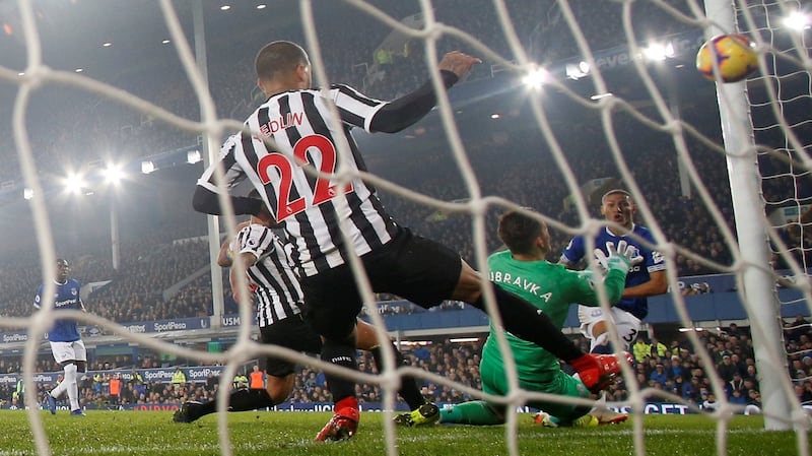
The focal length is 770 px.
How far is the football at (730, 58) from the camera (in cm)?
302.7
